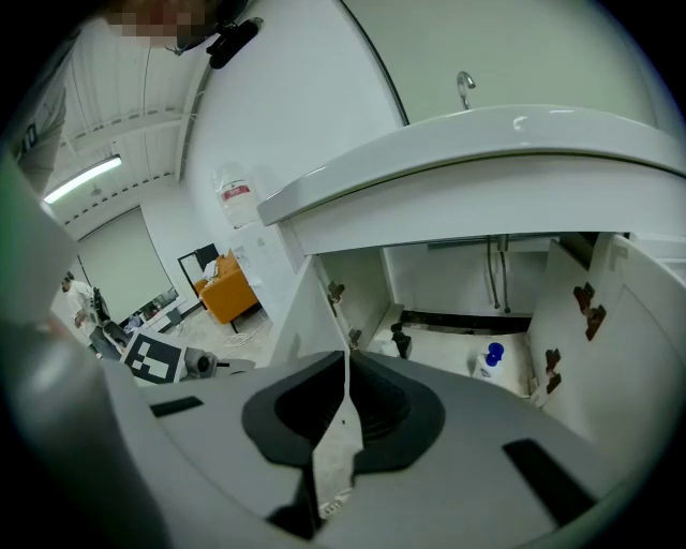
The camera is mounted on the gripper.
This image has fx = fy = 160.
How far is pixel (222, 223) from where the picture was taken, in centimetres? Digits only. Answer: 180.4
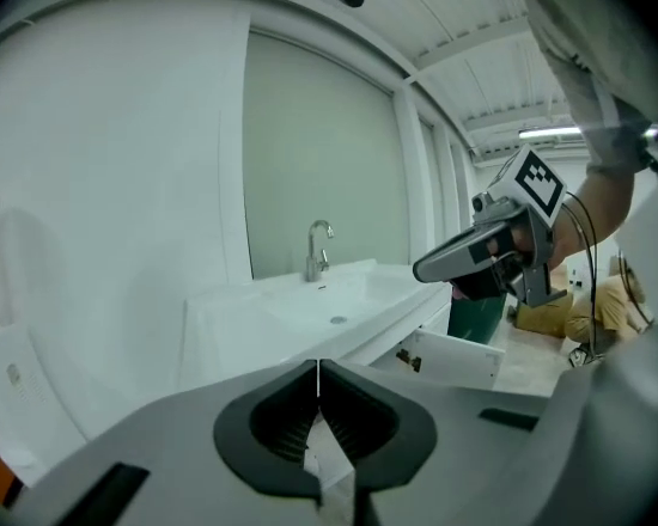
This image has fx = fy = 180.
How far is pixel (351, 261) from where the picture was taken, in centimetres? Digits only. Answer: 121.9
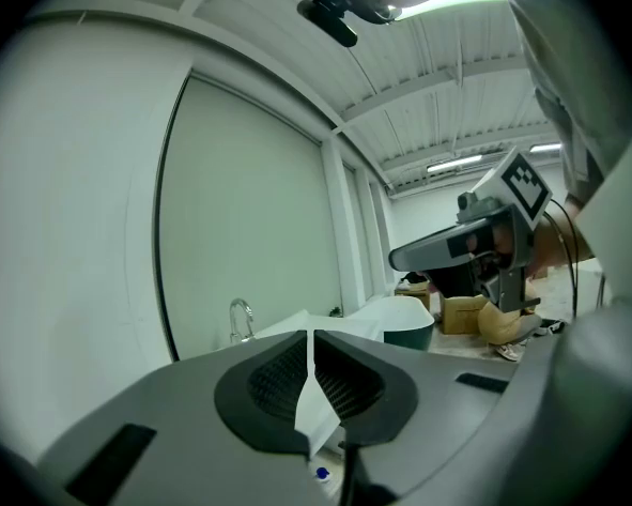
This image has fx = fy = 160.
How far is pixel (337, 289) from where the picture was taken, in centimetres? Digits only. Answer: 163.9
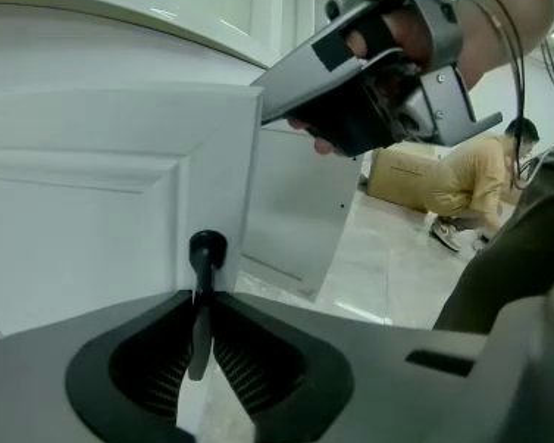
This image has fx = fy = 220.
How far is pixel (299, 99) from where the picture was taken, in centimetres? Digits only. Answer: 13.5
